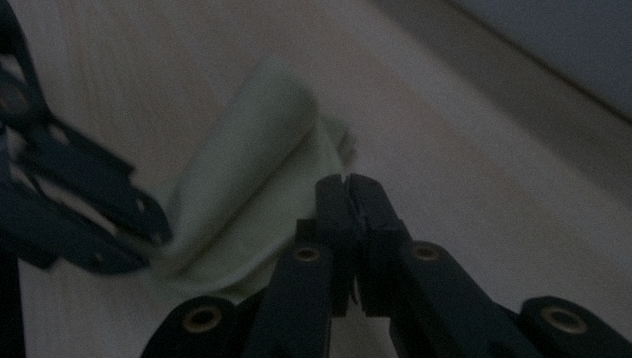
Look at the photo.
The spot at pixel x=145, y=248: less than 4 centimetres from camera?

No.

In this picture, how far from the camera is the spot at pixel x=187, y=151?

15.7 centimetres.

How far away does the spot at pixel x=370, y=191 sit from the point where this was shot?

8.7 centimetres.

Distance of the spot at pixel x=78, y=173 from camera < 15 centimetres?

Yes.

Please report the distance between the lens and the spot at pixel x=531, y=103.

14.1 centimetres.

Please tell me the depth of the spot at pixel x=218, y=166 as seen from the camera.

9.0 centimetres.

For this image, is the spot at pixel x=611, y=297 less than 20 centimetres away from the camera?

Yes.

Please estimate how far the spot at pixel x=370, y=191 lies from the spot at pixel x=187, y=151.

10.5 centimetres.

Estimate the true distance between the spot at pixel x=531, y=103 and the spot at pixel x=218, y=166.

13.5 centimetres.

